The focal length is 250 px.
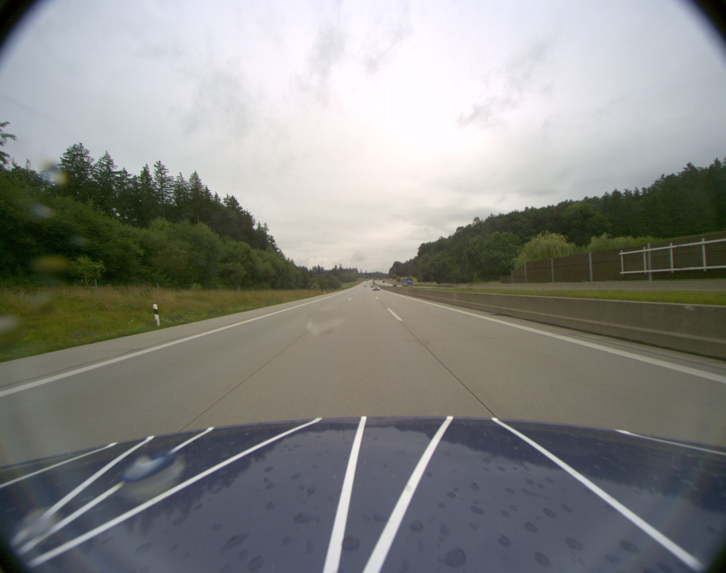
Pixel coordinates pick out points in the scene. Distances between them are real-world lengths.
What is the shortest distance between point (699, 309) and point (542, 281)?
1509 inches

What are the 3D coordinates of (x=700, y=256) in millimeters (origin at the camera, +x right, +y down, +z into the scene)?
(26278, -2557, 19951)

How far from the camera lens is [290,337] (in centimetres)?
877

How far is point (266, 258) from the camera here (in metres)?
73.1

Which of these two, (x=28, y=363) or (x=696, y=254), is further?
(x=696, y=254)

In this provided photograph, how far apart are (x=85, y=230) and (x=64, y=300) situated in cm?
1643

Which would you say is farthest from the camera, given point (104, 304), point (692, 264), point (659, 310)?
point (692, 264)

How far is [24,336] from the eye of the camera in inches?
381

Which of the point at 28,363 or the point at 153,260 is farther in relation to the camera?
the point at 153,260

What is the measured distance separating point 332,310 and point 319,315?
2.60m

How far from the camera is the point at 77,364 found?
634 cm

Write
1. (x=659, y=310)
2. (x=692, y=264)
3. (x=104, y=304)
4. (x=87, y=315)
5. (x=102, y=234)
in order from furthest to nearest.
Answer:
(x=102, y=234)
(x=692, y=264)
(x=104, y=304)
(x=87, y=315)
(x=659, y=310)

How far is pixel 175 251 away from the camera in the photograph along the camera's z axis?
36023 mm

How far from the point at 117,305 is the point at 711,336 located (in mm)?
24593

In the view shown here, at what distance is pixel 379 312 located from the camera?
15663 millimetres

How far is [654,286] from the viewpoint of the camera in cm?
2172

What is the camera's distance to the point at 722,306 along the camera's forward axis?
515 cm

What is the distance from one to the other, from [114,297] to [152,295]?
381 centimetres

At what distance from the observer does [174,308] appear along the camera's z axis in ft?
61.5

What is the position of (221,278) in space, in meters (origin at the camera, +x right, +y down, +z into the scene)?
(-29.54, -2.22, 52.86)

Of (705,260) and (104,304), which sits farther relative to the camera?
(705,260)

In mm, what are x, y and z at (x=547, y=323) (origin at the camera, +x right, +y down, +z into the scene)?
(6514, 1224, 9063)

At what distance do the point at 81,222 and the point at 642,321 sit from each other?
41172mm
